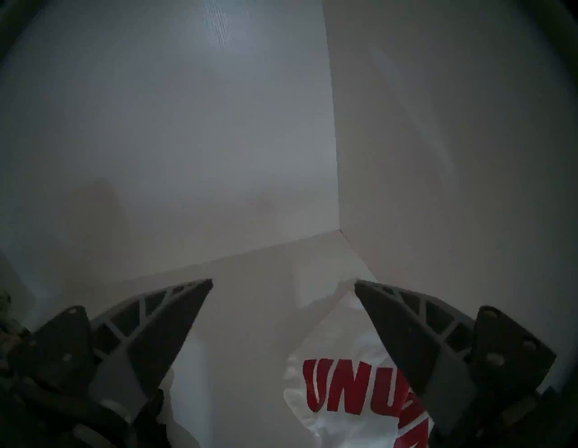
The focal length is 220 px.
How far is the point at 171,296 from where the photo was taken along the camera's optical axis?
0.080 m

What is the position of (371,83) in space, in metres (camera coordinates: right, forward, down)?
(0.116, 0.274, -0.185)

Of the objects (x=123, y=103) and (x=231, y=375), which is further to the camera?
(x=123, y=103)

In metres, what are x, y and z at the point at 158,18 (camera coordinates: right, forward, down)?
(-0.207, 0.278, -0.329)

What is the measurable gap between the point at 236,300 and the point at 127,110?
1.334 feet

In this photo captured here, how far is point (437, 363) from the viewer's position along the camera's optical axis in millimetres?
54

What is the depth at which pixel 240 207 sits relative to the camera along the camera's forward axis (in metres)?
0.481

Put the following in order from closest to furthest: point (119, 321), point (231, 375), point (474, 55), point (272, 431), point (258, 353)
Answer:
1. point (119, 321)
2. point (474, 55)
3. point (272, 431)
4. point (231, 375)
5. point (258, 353)

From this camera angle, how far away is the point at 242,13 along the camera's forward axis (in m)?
0.302

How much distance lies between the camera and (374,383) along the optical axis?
20.2 centimetres

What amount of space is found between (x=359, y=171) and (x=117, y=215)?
502 mm

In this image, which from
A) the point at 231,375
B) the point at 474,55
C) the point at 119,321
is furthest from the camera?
the point at 231,375

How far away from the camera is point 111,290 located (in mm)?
499

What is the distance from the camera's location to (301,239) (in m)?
0.555

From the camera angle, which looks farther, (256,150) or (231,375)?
(256,150)

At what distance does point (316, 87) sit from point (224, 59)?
16.8cm

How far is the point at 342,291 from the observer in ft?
1.324

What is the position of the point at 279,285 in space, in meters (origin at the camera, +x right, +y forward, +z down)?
(-0.012, 0.440, 0.131)

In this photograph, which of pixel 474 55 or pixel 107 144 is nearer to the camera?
pixel 474 55

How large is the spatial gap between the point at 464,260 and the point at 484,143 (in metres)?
0.117

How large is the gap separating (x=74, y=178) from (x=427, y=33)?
0.610 m

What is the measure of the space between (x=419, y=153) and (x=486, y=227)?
0.347ft

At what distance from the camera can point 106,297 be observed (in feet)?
1.569
